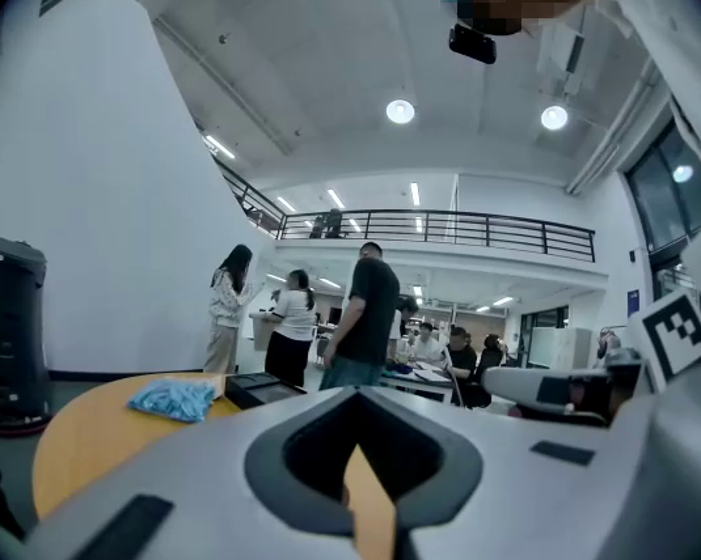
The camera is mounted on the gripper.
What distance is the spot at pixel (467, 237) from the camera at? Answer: 3.60 metres.
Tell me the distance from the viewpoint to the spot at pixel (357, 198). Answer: 6.90 metres.
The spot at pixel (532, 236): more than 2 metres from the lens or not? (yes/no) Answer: Yes.
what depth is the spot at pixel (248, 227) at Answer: 2.60 metres.
